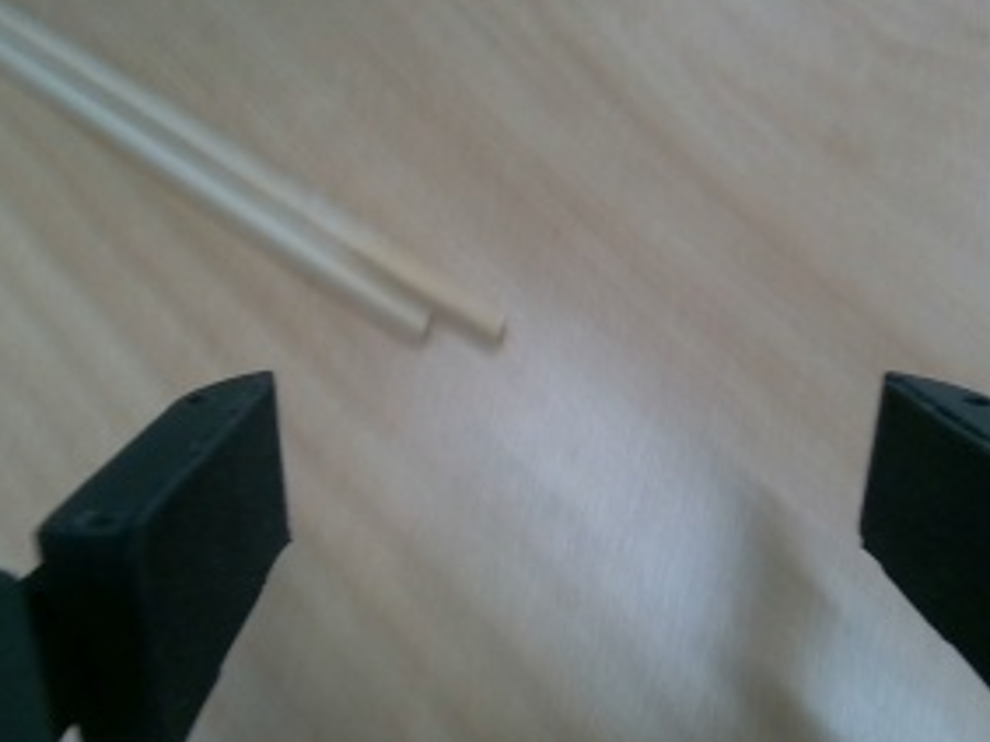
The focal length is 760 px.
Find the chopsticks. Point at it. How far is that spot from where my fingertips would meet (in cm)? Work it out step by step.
Where the fingertips would meet: at (566, 414), depth: about 11.2 cm
Chopsticks: at (169, 145), depth: about 15.6 cm
Forward = object depth - fingertip depth = 15.6 - 11.2 = 4.4 cm
Right of the fingertips: about -7.8 cm
Down from the fingertips: about -5.3 cm
Total distance = sqrt(forward^2 + right^2 + down^2) = sqrt(4.4^2 + (-7.8)^2 + (-5.3)^2) = 10.4 cm
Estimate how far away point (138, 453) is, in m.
0.074
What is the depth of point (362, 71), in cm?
16.3
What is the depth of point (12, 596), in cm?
6.1
